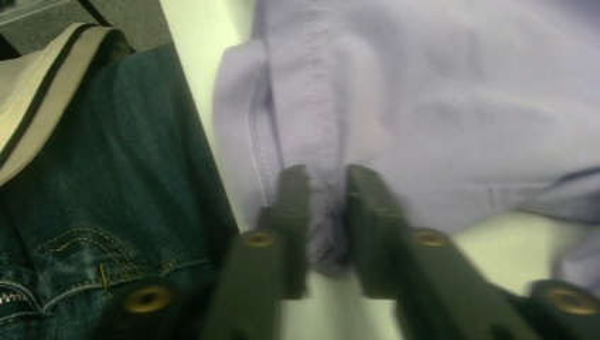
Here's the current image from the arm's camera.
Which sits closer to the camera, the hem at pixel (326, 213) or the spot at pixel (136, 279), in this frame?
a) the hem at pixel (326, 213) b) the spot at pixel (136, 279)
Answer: a
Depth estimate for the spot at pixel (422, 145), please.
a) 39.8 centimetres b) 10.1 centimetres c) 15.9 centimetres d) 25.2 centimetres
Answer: b
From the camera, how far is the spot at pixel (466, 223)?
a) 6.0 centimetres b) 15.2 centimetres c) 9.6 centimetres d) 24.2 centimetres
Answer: c
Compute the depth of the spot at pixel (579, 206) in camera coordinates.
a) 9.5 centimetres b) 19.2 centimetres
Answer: a
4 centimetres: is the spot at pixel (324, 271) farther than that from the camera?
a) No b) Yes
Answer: b
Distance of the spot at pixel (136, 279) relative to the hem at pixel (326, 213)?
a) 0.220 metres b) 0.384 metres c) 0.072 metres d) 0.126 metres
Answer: d
